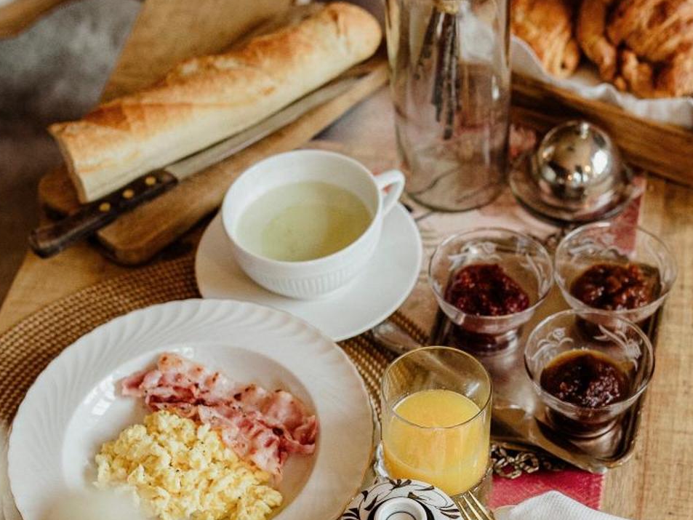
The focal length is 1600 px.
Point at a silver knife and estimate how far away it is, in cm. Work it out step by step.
Pixel: (173, 175)
Edge pixels: (33, 248), (362, 73)
Apparent size = √((362 - 33)² + (248 - 73)²) = 373 px
Real size ≈ 27.9 cm
Distance from the camera = focal length · real size / apparent size = 1600 · 27.9 / 373 = 119.7 cm
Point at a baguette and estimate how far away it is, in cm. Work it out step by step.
Pixel: (215, 97)
Edge pixels: (70, 166), (372, 18)
Apparent size = √((372 - 70)² + (166 - 18)²) = 336 px
Real size ≈ 26.1 cm
Distance from the camera = focal length · real size / apparent size = 1600 · 26.1 / 336 = 124.3 cm
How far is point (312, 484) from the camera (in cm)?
101.4
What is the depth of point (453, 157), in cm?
121.8
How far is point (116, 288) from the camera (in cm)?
117.1
